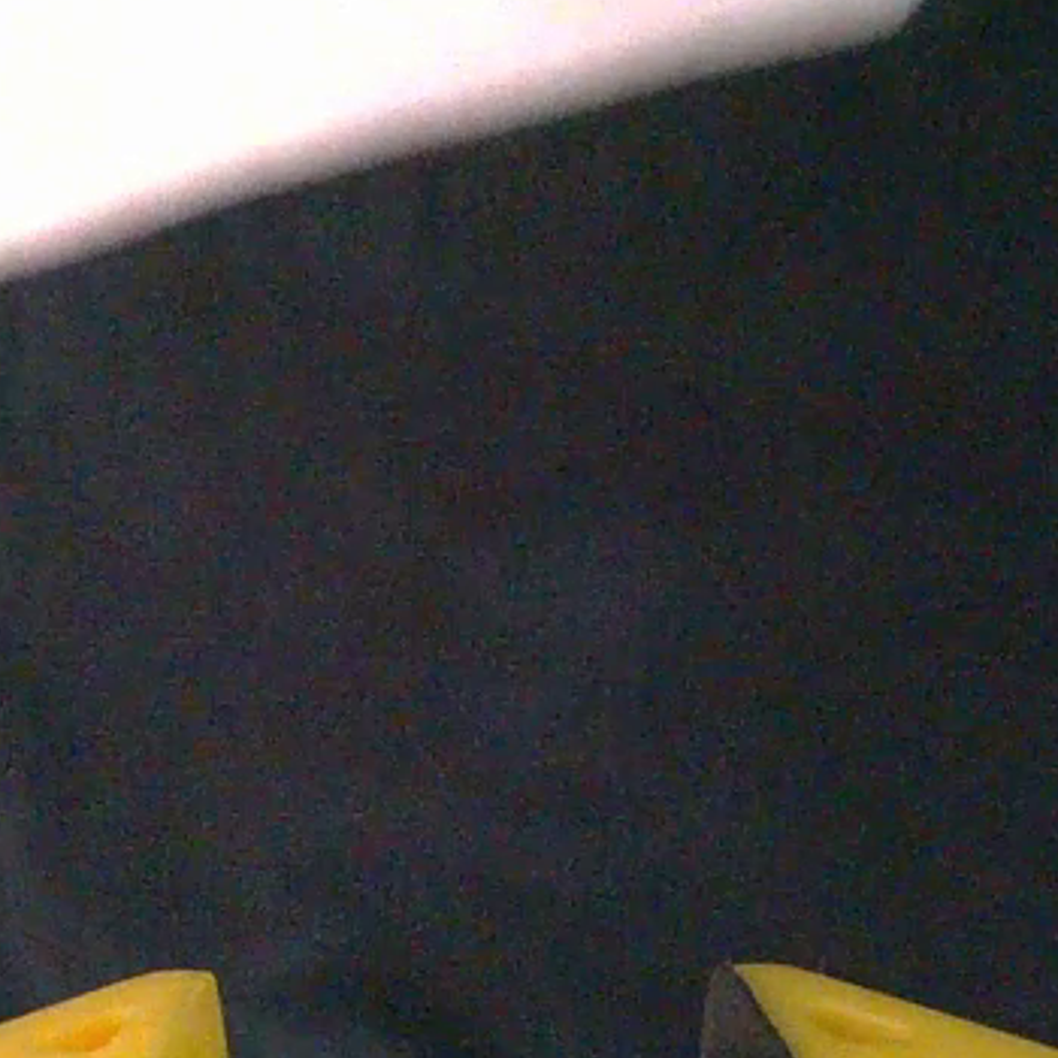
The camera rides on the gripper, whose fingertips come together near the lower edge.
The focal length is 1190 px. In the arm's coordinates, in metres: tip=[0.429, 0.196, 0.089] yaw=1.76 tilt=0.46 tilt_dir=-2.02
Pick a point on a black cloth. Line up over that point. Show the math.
Black cloth: at (805, 512)
Spot straight below the gripper: (668, 743)
Offset right in the picture ≈ 0.017 m
Offset up in the picture ≈ 0.032 m
Picture right, in the arm's axes = (cos(yaw), sin(yaw)) = (cos(1.76), sin(1.76)) = (-0.188, 0.982)
Picture up, in the arm's axes = (-sin(yaw), cos(yaw)) = (-0.982, -0.188)
Move = offset right × picture right + offset up × picture up = 0.017 × (-0.188, 0.982) + 0.032 × (-0.982, -0.188) = (-0.035, 0.011) m
Target = tip + move = (0.429, 0.196) + (-0.035, 0.011) = (0.394, 0.207) m
Length of the move = √((-0.035)² + 0.011²) = 0.037 m
Lined up before moving (within 0.02 m)? 0.037 ≥ 0.02, so no
